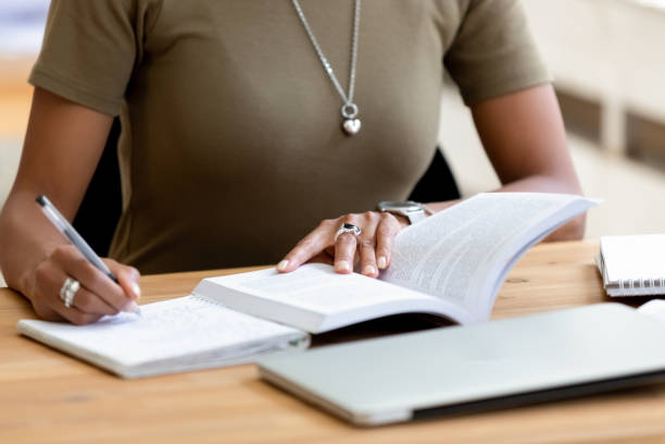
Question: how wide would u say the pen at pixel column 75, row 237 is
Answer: approximately 0.9 cm

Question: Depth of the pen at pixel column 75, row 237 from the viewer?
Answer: approximately 112.3 cm

